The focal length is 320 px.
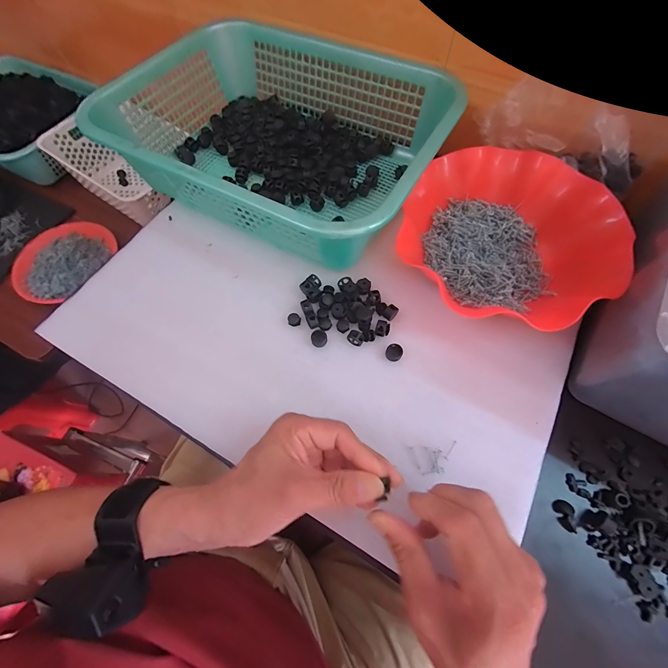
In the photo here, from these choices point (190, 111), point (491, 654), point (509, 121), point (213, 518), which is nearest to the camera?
point (491, 654)

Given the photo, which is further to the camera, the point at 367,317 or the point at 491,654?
the point at 367,317

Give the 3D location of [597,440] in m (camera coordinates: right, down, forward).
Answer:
(0.249, 0.101, 0.300)

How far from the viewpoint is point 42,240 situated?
2.131ft

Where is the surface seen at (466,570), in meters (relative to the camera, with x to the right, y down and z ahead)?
(0.072, 0.129, 0.173)

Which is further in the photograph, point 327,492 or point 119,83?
point 119,83

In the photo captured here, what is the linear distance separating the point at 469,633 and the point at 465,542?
45mm

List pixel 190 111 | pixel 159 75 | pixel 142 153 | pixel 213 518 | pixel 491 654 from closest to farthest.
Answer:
pixel 491 654 < pixel 213 518 < pixel 142 153 < pixel 159 75 < pixel 190 111

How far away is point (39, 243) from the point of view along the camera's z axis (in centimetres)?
64.6

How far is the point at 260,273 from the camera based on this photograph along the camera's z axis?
1.261 feet

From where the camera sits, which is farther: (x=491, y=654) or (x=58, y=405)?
(x=58, y=405)

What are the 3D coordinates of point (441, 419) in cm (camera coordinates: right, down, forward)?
(10.3, 8.2, 30.3)

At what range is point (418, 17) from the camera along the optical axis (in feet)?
1.17

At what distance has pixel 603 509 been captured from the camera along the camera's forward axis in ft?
0.91

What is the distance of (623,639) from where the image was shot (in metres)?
0.24

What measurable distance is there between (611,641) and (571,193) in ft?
1.33

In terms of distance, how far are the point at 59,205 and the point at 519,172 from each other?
0.91 metres

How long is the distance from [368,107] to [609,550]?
22.26 inches

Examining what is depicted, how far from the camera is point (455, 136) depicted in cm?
42.3

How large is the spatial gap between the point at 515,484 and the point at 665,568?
128mm

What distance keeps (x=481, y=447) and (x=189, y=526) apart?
0.25 meters

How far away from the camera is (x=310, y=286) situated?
0.35 metres

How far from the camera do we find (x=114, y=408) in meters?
1.03
